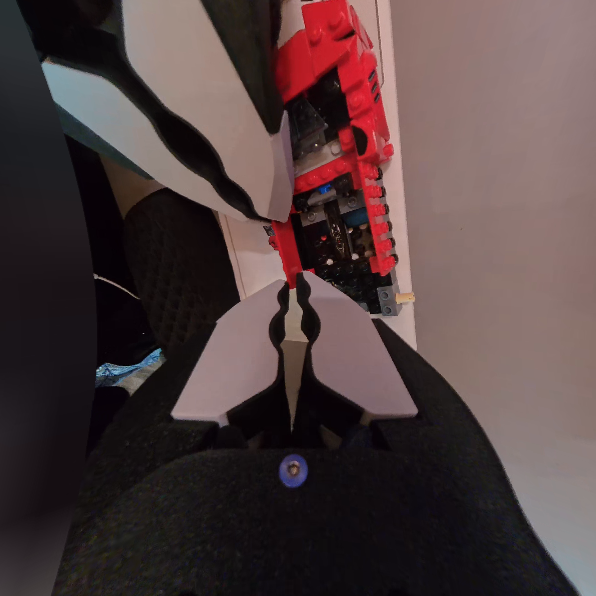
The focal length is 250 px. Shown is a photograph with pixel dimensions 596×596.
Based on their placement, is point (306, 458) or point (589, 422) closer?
point (306, 458)

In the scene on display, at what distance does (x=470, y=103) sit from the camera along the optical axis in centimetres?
10.1

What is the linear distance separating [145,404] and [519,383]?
0.524 ft

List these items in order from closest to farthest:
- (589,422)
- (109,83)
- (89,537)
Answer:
(89,537), (109,83), (589,422)

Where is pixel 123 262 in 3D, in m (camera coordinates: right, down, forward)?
(-0.188, -0.038, 0.269)

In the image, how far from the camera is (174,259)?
204 millimetres

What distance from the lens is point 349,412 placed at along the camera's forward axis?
0.214 ft

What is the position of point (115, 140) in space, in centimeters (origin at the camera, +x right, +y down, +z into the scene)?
(-6.4, -5.5, 8.8)

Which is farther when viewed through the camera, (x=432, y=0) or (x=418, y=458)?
(x=432, y=0)

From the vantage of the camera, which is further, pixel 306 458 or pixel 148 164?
pixel 148 164

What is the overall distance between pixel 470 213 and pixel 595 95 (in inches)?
1.85

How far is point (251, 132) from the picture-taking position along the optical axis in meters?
0.078

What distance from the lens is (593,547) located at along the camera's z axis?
127mm

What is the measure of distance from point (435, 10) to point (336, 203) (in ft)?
0.257

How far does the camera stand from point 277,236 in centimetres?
13.3

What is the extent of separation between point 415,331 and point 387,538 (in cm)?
11.4

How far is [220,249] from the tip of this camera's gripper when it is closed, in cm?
8.1

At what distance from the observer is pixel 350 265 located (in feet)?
0.432

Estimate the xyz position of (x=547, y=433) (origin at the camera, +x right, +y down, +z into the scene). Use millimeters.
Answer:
(122, 67, 123)

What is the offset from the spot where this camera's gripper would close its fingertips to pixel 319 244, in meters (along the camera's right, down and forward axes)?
(0.014, -0.021, 0.001)

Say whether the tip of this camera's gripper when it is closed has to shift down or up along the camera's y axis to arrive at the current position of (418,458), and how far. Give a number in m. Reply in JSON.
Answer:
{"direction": "down", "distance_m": 0.045}

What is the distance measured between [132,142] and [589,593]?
1.008 feet

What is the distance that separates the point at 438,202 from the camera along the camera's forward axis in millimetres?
116

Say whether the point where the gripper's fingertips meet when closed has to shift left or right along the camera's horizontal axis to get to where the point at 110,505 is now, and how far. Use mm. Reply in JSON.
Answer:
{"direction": "left", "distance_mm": 35}

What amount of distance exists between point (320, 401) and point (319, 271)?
0.088 meters

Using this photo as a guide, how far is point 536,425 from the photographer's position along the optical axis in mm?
124

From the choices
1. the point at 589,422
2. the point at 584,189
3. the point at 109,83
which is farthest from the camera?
the point at 589,422
